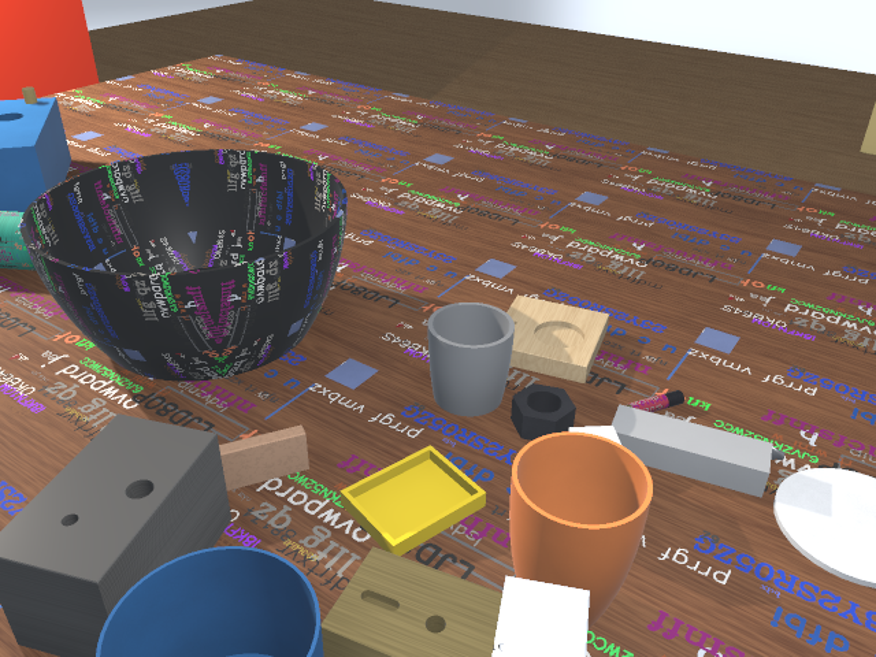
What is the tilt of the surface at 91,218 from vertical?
13°
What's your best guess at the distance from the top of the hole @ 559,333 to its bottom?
5mm
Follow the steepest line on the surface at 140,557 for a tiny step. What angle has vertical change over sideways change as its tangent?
90°
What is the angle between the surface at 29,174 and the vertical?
0°
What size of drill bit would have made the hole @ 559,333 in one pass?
40mm
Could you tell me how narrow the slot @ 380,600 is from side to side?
7mm
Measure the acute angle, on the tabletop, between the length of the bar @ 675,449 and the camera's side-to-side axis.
23°
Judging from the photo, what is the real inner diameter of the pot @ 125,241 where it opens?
233mm
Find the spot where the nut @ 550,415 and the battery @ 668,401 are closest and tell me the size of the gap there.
45mm
